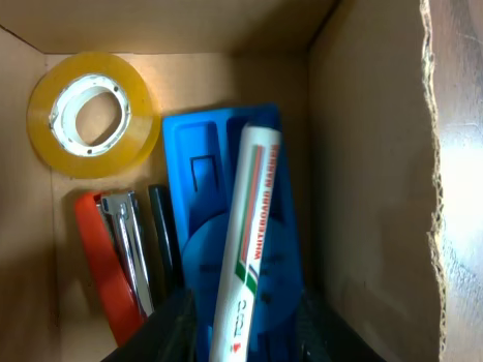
### the yellow tape roll broader than 9 cm
Return a boolean.
False

### Need depth of the white marker from the camera. Use centimeters. Tell me briefly.
12.6 cm from the camera.

### Calculate the distance from the box at (322, 57) to the yellow tape roll at (94, 72). Use centimeters. Tell me briefly.
About 9.9 cm.

